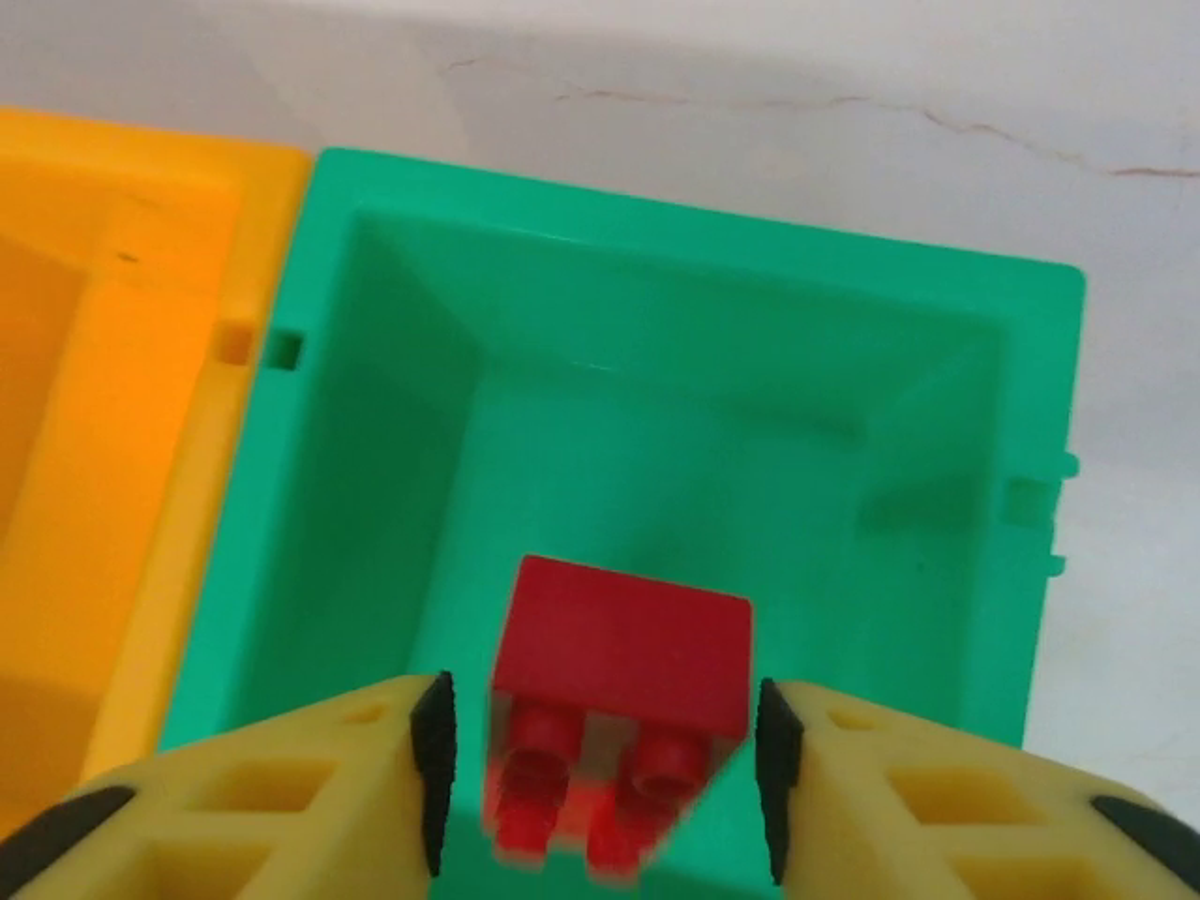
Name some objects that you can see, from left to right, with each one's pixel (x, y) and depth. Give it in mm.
- orange plastic bin: [139, 269]; 178 mm
- green plastic bin: [462, 375]; 178 mm

